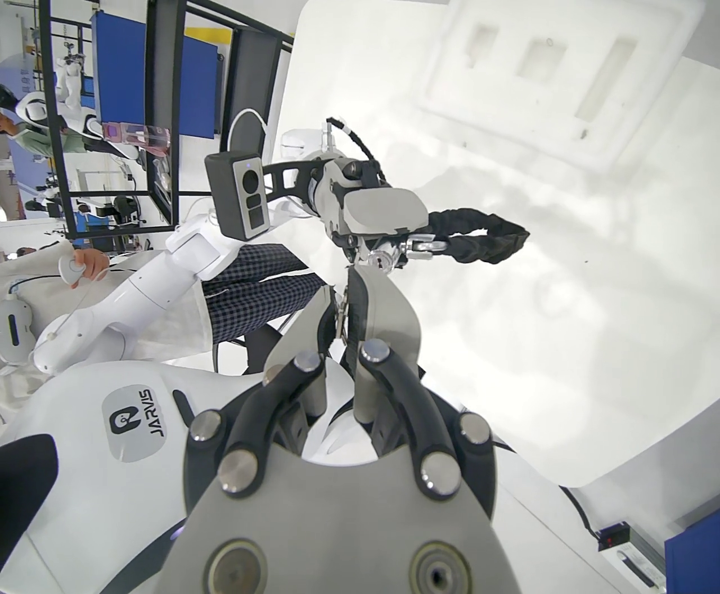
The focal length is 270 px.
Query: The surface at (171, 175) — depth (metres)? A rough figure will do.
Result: The depth is 0.96 metres.
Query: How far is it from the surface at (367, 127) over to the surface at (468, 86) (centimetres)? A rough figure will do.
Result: Best guess: 22 centimetres.
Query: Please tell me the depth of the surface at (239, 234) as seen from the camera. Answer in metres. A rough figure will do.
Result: Depth: 0.24 metres.
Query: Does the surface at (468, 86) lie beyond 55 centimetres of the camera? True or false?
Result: False
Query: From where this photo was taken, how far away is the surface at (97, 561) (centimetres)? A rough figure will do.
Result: It's 22 centimetres away.
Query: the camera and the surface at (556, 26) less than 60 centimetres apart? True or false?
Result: True
